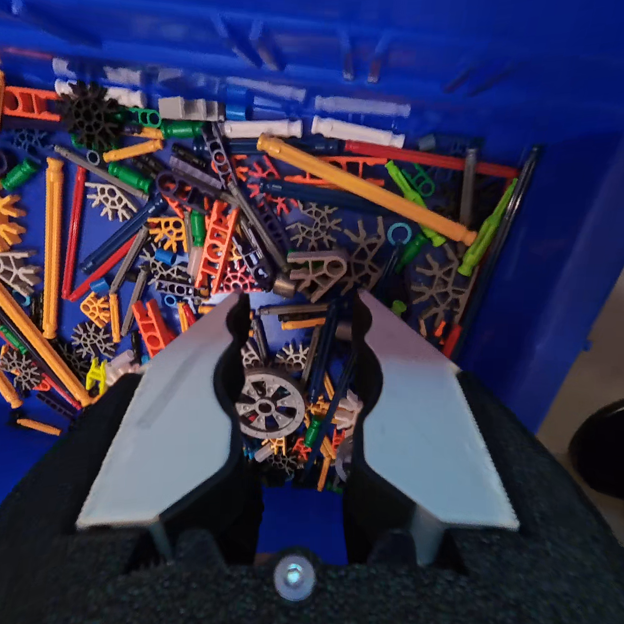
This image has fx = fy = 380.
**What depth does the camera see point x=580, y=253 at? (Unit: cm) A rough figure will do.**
Approximately 11 cm.

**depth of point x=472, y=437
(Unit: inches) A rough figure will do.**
3 in from the camera.

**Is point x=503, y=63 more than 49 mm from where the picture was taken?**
Yes

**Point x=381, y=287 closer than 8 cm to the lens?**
No

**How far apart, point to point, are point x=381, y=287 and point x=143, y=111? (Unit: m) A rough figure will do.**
Around 0.11 m, point to point.

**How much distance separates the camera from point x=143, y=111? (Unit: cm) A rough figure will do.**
Roughly 15 cm from the viewpoint.

